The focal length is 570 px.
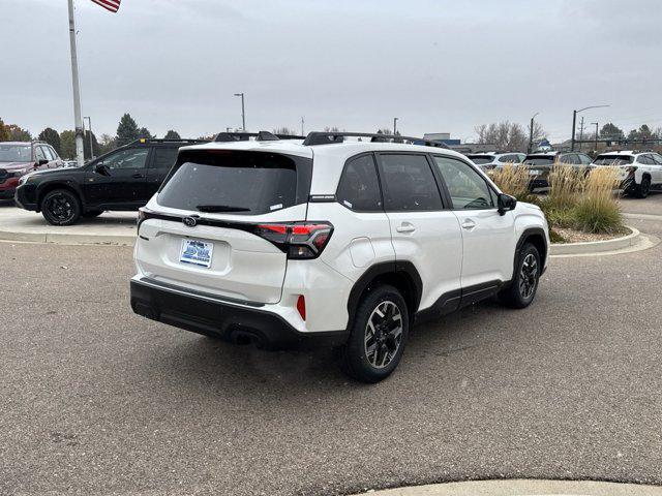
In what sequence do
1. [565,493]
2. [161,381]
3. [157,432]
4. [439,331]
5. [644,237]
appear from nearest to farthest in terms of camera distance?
1. [565,493]
2. [157,432]
3. [161,381]
4. [439,331]
5. [644,237]

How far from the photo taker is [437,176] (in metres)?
4.77

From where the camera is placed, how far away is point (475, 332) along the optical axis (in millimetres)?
5379

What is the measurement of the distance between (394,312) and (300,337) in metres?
0.90

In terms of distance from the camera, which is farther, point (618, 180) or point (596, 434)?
point (618, 180)

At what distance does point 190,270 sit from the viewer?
384 centimetres

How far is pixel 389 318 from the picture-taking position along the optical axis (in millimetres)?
4121

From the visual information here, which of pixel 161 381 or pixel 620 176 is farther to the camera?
pixel 620 176

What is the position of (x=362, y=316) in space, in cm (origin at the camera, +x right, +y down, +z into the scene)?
(21, 46, 383)

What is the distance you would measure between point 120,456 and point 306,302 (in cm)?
134

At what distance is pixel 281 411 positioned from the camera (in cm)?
370

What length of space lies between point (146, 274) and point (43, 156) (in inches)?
606

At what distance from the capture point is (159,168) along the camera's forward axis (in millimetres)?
11117

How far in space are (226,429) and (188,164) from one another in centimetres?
193

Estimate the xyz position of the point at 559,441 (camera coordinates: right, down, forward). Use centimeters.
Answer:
(133, 113, 334)

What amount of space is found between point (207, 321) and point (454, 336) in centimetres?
249

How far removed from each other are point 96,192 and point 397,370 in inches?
340

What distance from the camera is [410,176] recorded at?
4.48 metres

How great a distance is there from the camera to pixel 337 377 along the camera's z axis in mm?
4230

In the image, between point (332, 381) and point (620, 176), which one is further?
point (620, 176)

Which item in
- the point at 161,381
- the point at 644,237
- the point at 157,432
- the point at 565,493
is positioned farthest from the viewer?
the point at 644,237

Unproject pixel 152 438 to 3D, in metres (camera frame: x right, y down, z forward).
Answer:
(-1.04, 1.11, 3.32)

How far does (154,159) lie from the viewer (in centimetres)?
1117
